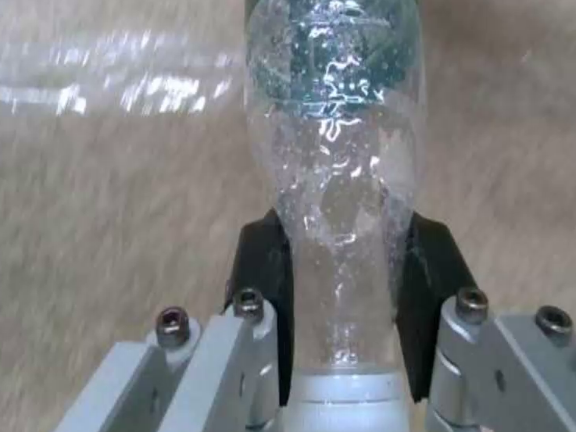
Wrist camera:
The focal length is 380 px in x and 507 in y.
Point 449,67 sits 294 mm from the camera.
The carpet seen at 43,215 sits 200 mm from the camera.
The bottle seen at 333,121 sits 105 mm from the camera.
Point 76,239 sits 197 mm from the camera.
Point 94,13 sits 263 mm from the camera.
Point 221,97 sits 249 mm from the camera.
